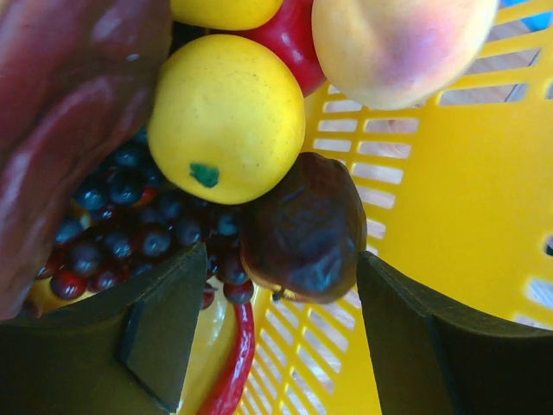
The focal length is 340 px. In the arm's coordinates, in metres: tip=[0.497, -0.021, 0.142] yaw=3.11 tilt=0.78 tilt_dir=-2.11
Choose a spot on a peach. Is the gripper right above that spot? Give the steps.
Peach: at (389, 52)
Spot straight below the gripper: (256, 235)
Error right in the image ≈ 0.033 m
Error up in the image ≈ 0.082 m
Image right, in the arm's axes = (cos(yaw), sin(yaw)) = (cos(3.11), sin(3.11)) = (-1.000, 0.032)
Image up, in the arm's axes = (-sin(yaw), cos(yaw)) = (-0.032, -1.000)
Move = error right * image right + error up * image up = 0.033 * (-1.000, 0.032) + 0.082 * (-0.032, -1.000) = (-0.036, -0.081) m
Target = tip + move = (0.497, -0.021) + (-0.036, -0.081) = (0.461, -0.102) m
Length of the move = sqrt((-0.036)^2 + (-0.081)^2) = 0.089 m
Lined up (within 0.02 m)? 0.089 >= 0.02, so no
